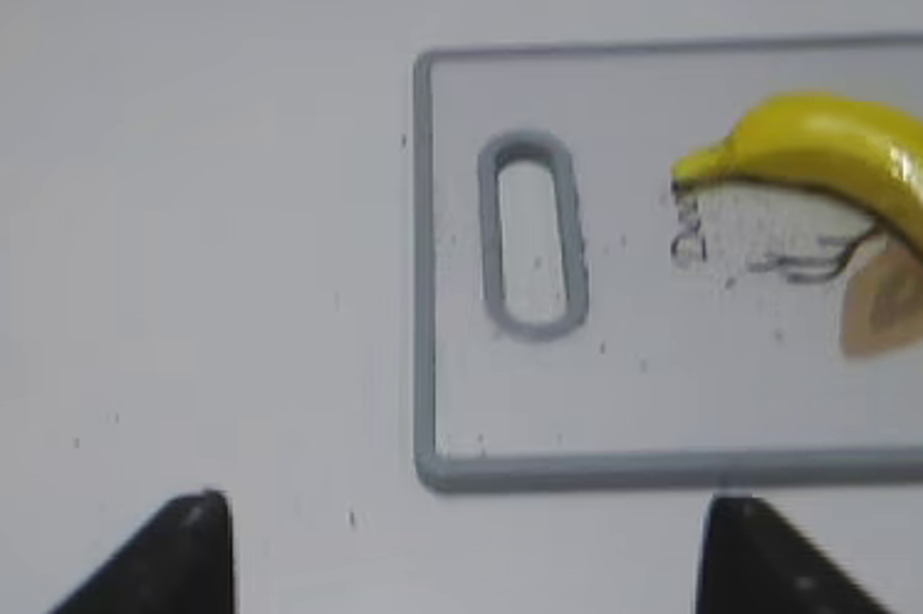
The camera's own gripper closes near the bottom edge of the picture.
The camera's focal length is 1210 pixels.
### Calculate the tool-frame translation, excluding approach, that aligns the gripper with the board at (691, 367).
Right: 8.8 cm; down: 12.0 cm.

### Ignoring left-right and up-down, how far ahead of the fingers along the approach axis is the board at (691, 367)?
30.5 cm.

